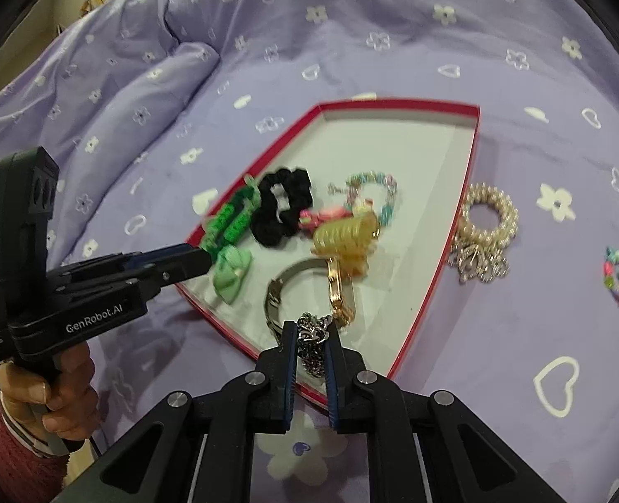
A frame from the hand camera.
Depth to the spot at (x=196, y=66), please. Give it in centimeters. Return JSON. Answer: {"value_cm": 49.2}
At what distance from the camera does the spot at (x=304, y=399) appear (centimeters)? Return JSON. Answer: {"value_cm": 11.9}
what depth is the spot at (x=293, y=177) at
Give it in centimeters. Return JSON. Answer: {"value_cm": 22.6}
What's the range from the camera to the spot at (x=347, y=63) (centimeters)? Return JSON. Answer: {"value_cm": 33.7}
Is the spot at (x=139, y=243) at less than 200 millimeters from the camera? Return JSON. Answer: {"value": false}
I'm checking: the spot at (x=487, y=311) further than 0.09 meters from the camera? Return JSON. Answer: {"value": true}
